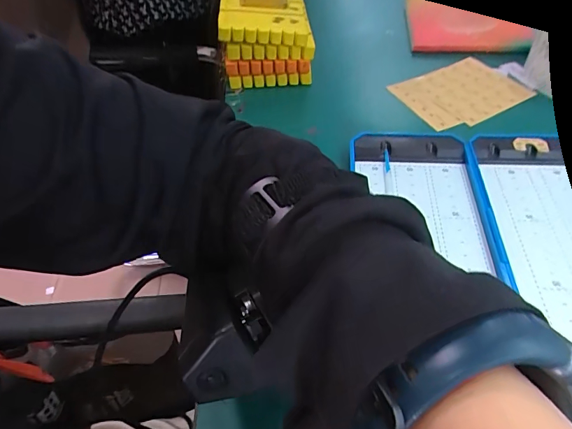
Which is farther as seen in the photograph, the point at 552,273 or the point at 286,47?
the point at 286,47

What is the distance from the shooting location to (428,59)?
1.457 ft

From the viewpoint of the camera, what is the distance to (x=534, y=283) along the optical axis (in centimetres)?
23.3

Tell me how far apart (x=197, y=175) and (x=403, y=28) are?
374 millimetres

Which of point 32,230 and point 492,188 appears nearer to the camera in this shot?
point 32,230

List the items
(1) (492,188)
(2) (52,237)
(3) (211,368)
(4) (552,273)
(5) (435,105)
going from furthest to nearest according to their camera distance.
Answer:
(5) (435,105), (1) (492,188), (4) (552,273), (2) (52,237), (3) (211,368)

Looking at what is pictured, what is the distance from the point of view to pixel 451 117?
1.141 feet

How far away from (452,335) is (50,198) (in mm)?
182

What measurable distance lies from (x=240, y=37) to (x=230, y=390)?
297 mm

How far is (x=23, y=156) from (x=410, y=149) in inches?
9.78

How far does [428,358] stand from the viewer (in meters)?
0.08

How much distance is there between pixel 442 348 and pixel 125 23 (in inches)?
36.10

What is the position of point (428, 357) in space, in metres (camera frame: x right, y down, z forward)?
(0.029, 0.029, 0.082)

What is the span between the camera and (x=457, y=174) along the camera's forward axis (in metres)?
0.30

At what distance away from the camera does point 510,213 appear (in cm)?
26.6

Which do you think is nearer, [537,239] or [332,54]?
[537,239]

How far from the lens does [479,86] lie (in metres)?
0.37

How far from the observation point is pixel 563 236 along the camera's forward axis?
25.5 centimetres

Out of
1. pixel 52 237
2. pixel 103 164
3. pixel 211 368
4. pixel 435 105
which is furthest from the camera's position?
pixel 435 105

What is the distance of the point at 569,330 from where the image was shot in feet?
0.70

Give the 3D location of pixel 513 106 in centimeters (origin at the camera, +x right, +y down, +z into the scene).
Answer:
(19.8, -9.4, 35.2)

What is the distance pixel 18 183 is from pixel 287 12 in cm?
29.8

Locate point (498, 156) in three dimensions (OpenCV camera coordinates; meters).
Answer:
(0.158, -0.043, 0.301)
